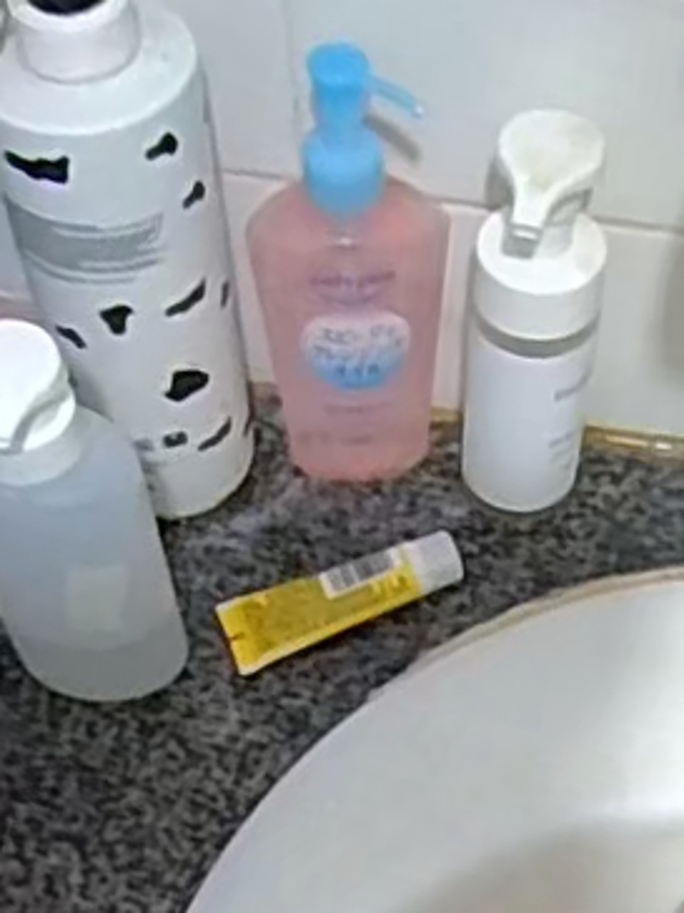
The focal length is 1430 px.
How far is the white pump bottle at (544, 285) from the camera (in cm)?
52.2
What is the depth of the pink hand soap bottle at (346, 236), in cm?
52.5
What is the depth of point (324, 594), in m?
0.54
